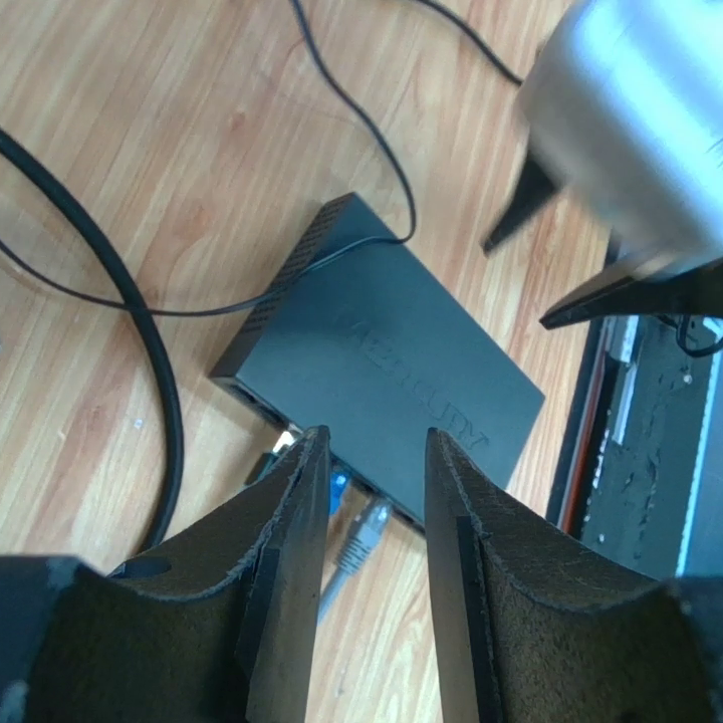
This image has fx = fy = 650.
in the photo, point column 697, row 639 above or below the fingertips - below
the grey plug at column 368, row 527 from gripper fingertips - 15 centimetres
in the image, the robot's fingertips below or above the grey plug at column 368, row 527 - above
